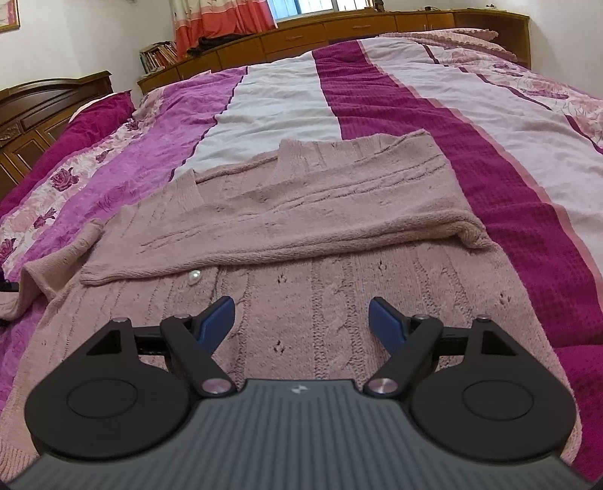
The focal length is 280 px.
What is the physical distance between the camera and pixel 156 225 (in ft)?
1.006

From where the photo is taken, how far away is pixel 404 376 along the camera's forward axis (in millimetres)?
58

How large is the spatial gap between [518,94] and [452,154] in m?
0.330

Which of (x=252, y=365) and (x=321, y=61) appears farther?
(x=321, y=61)

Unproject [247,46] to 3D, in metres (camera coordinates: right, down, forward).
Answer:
(-0.450, -1.581, 1.947)

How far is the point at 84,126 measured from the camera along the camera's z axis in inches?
36.01

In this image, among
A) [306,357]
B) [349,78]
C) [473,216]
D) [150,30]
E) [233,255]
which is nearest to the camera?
[306,357]

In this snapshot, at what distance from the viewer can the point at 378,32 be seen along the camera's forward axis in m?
1.878

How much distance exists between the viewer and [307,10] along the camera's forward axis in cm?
216.6

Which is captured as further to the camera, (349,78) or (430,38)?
(430,38)

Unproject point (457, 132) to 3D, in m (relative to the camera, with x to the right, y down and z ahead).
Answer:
(0.202, -0.132, 0.306)

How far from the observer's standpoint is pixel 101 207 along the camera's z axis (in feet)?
1.422

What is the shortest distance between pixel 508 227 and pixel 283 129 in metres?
0.393

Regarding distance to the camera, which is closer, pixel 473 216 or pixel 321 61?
pixel 473 216

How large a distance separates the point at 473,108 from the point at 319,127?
25.9 centimetres

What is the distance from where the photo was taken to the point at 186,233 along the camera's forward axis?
0.278 meters

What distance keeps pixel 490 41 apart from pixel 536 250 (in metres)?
1.185

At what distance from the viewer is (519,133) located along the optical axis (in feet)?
0.897

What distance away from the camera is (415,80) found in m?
0.557

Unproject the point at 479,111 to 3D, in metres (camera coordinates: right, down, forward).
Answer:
(0.278, -0.193, 0.342)

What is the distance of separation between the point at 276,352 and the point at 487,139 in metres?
0.335

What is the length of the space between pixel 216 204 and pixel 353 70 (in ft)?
2.309

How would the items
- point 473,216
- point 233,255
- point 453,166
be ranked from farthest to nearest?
1. point 453,166
2. point 233,255
3. point 473,216
